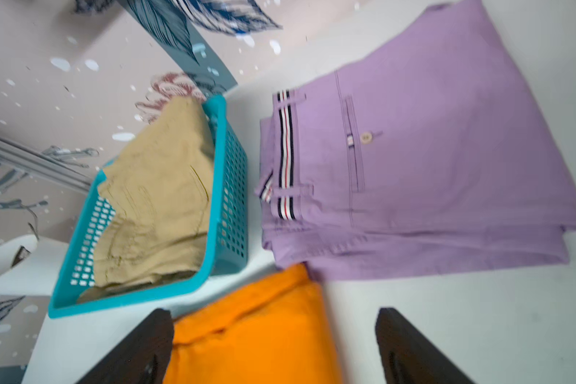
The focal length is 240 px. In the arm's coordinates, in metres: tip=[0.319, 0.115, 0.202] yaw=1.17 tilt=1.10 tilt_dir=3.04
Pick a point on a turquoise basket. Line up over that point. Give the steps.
Turquoise basket: pixel (231, 198)
Going straight down, the gripper lands at: (371, 335)
Error right in the image ≈ -0.132 m
Error up in the image ≈ 0.142 m
Image right, in the arm's axes = (cos(yaw), sin(yaw)) = (cos(1.17), sin(1.17)) = (0.390, 0.921)
Image up, in the arm's axes = (-sin(yaw), cos(yaw)) = (-0.921, 0.390)
Move = error right × image right + error up × image up = -0.132 × (0.390, 0.921) + 0.142 × (-0.921, 0.390) = (-0.182, -0.066) m
New position = tip + move = (0.319, 0.115) + (-0.182, -0.066) = (0.137, 0.049) m
Length of the move = √((-0.182)² + (-0.066)²) = 0.194 m
Lined up already (within 0.02 m)? 0.194 ≥ 0.02, so no
